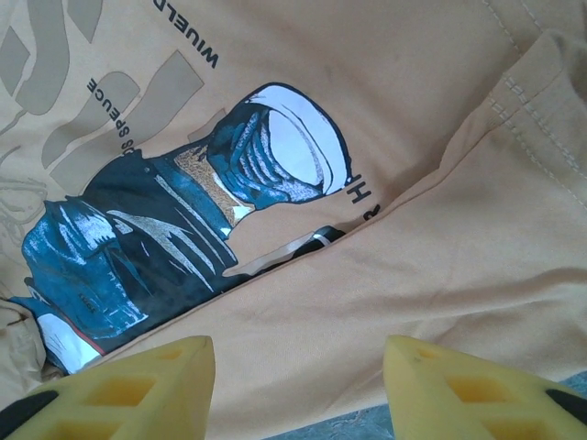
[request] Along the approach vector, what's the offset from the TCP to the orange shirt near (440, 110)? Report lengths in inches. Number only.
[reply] 2.1
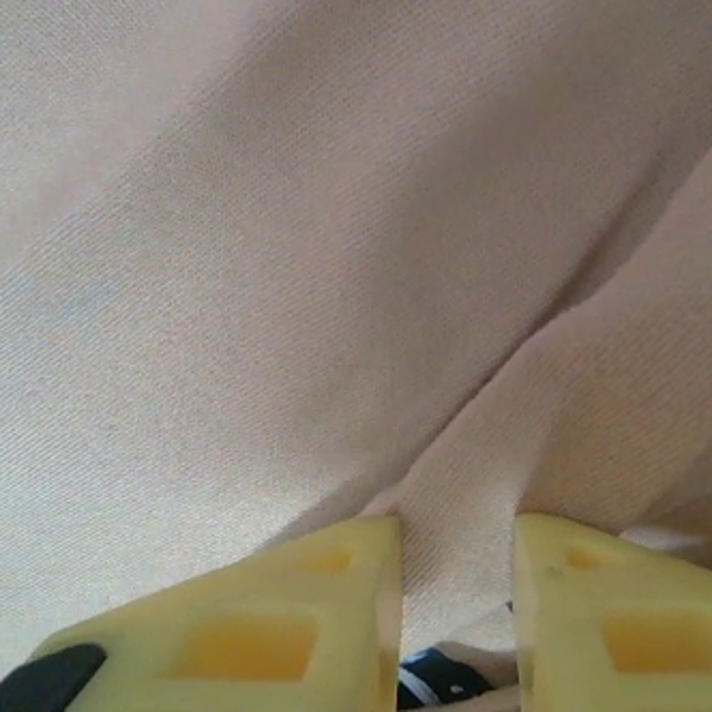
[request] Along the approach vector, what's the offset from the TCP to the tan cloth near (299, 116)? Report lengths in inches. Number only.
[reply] 0.6
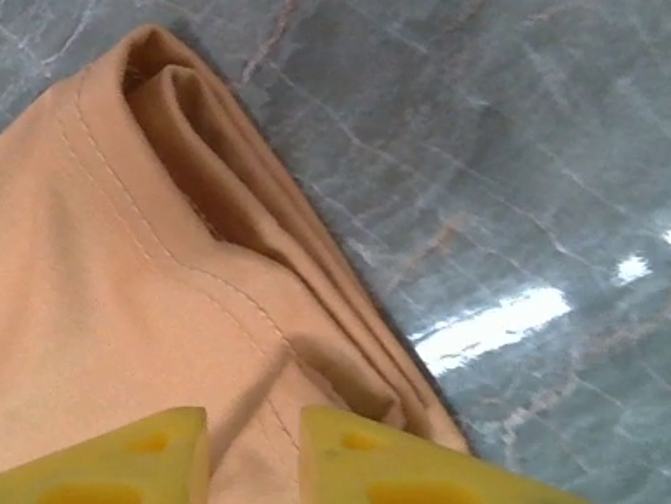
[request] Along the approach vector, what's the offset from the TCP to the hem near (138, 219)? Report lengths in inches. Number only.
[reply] 1.8
